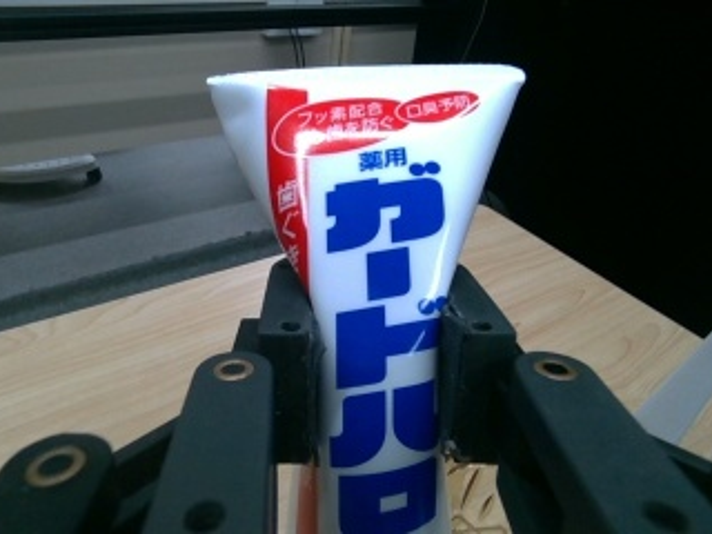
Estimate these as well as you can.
Check which of point (294, 47) and point (399, 497) is farther from the camera. Reply in plain English.
Answer: Point (294, 47) is more distant.
Which is closer to where the photo was taken from, point (76, 354) or point (274, 183)? Reply in plain English.
Answer: Point (274, 183).
Along the viewing direction, how far away is point (317, 392)? Reply in plain English.
Answer: Close to 3.3 inches.
Let me know the depth of point (512, 383). Reply in plain English.
Answer: Maybe 2.9 inches.
Depth of point (27, 399) from the viewer? Reply in plain English.
Answer: 12.2 inches from the camera.
need distance point (294, 47) to point (317, 392)
Reply in plain English.
Answer: About 54.9 inches apart.
